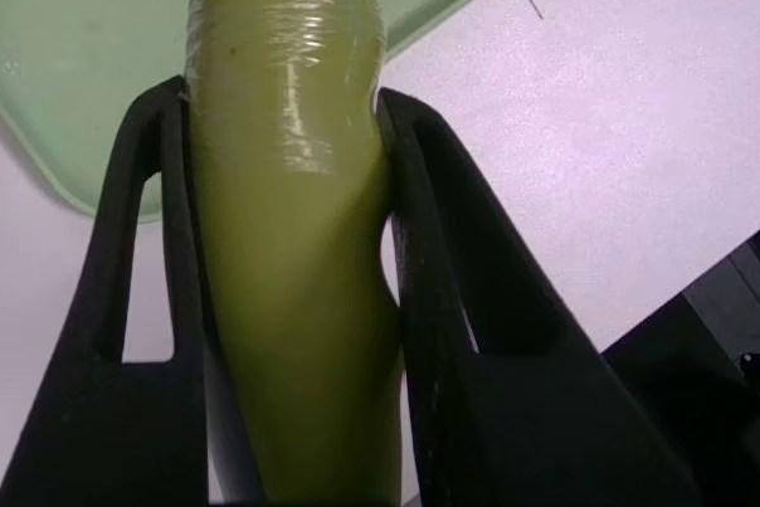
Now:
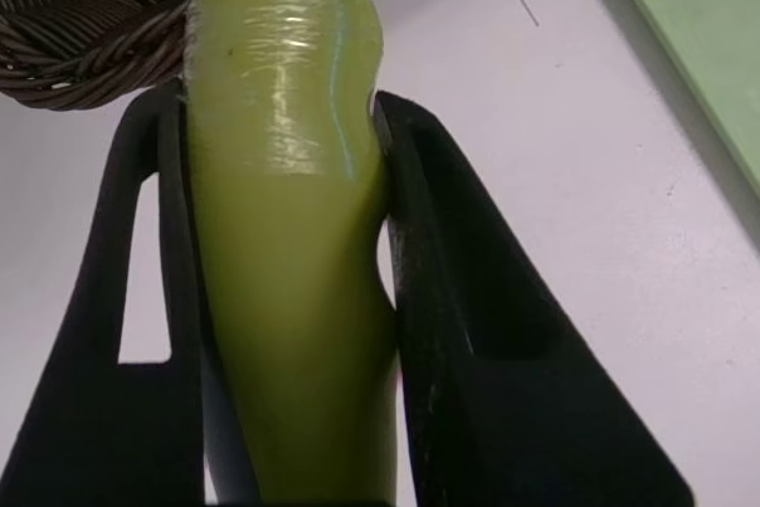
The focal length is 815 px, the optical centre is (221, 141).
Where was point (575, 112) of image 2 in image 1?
out of view
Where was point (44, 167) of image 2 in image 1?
out of view
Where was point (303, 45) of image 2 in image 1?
moved
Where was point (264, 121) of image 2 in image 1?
moved
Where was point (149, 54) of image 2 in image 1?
out of view
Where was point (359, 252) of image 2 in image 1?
on the gripper
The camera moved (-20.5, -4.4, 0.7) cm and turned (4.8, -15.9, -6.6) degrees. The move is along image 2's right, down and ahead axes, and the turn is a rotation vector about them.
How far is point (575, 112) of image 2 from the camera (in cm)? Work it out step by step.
In image 1: out of view, so can't triangulate
Depth by eye ≈ 30.8 cm
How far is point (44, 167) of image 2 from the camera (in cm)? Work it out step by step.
In image 1: out of view, so can't triangulate
Depth by eye ≈ 34.8 cm
